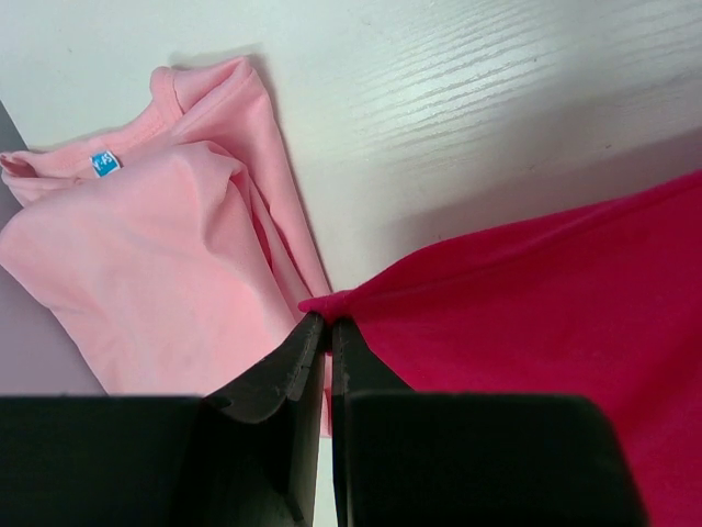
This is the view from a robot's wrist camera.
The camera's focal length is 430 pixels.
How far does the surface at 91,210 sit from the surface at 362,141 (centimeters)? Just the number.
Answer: 17.2
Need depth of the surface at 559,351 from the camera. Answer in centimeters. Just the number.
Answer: 18.2
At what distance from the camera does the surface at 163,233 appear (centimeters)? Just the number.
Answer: 24.2
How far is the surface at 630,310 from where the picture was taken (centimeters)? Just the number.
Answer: 16.7
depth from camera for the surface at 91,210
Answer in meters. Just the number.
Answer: 0.256
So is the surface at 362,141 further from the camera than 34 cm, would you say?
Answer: no
